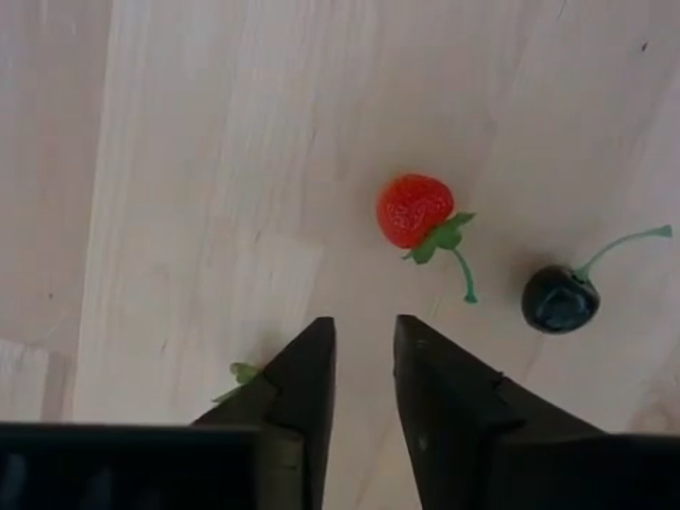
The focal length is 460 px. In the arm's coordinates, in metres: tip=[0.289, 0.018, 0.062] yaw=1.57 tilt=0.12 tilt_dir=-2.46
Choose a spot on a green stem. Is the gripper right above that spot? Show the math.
Green stem: at (656, 233)
Where the gripper would land: (354, 264)
Error right in the image ~ 0.108 m
Error up in the image ~ 0.014 m
Image right, in the arm's axes = (cos(yaw), sin(yaw)) = (cos(1.57), sin(1.57)) = (0.001, 1.000)
Image up, in the arm's axes = (-sin(yaw), cos(yaw)) = (-1.000, 0.001)
Move = error right * image right + error up * image up = 0.108 * (0.001, 1.000) + 0.014 * (-1.000, 0.001) = (-0.014, 0.108) m
New position = tip + move = (0.289, 0.018) + (-0.014, 0.108) = (0.275, 0.126) m
Length of the move = sqrt((-0.014)**2 + 0.108**2) = 0.109 m
Lined up (within 0.02 m)? 0.109 >= 0.02, so no
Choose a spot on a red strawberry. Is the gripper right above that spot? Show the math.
Red strawberry: at (420, 228)
Where the gripper would land: (354, 264)
Error right in the image ~ 0.022 m
Error up in the image ~ 0.017 m
Image right, in the arm's axes = (cos(yaw), sin(yaw)) = (cos(1.57), sin(1.57)) = (0.001, 1.000)
Image up, in the arm's axes = (-sin(yaw), cos(yaw)) = (-1.000, 0.001)
Move = error right * image right + error up * image up = 0.022 * (0.001, 1.000) + 0.017 * (-1.000, 0.001) = (-0.017, 0.022) m
New position = tip + move = (0.289, 0.018) + (-0.017, 0.022) = (0.272, 0.040) m
Length of the move = sqrt((-0.017)**2 + 0.022**2) = 0.028 m
Lined up (within 0.02 m)? 0.028 >= 0.02, so no
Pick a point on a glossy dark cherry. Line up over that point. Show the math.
Glossy dark cherry: at (561, 299)
Where the gripper would land: (354, 264)
Error right in the image ~ 0.071 m
Error up in the image ~ -0.006 m
Image right, in the arm's axes = (cos(yaw), sin(yaw)) = (cos(1.57), sin(1.57)) = (0.001, 1.000)
Image up, in the arm's axes = (-sin(yaw), cos(yaw)) = (-1.000, 0.001)
Move = error right * image right + error up * image up = 0.071 * (0.001, 1.000) + (-0.006) * (-1.000, 0.001) = (0.006, 0.071) m
New position = tip + move = (0.289, 0.018) + (0.006, 0.071) = (0.295, 0.089) m
Length of the move = sqrt(0.006**2 + 0.071**2) = 0.071 m
Lined up to begin with (within 0.02 m)? 0.071 >= 0.02, so no
